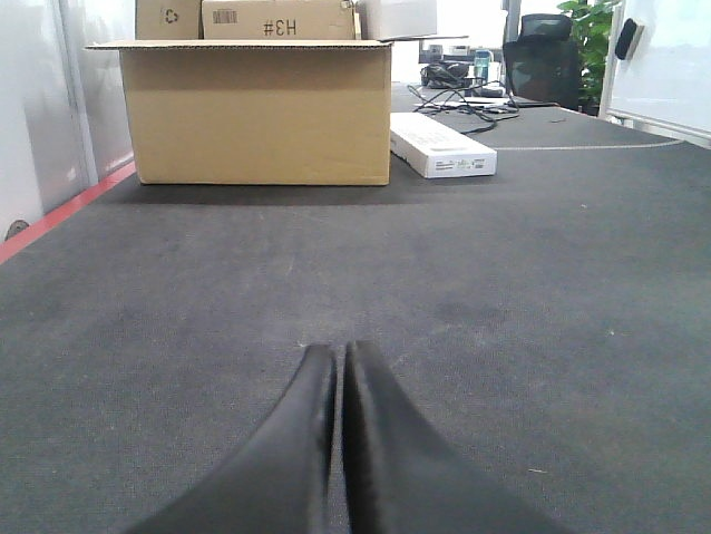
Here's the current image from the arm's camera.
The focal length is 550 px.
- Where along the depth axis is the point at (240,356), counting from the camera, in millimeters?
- It's roughly 465mm from the lens.
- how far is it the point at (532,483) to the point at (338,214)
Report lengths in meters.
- They're about 0.549m apart.
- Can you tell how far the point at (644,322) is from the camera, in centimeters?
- It's about 52.2cm away.
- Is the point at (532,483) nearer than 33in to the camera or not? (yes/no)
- Yes
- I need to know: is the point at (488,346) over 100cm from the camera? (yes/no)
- No
